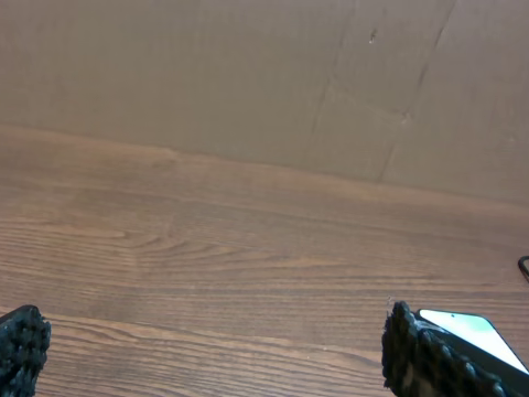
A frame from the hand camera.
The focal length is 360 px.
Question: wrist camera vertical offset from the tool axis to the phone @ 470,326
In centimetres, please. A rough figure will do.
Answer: down 19 cm

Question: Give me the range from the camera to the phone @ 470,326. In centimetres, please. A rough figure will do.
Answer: approx. 35 cm

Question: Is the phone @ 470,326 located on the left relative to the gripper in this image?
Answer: no

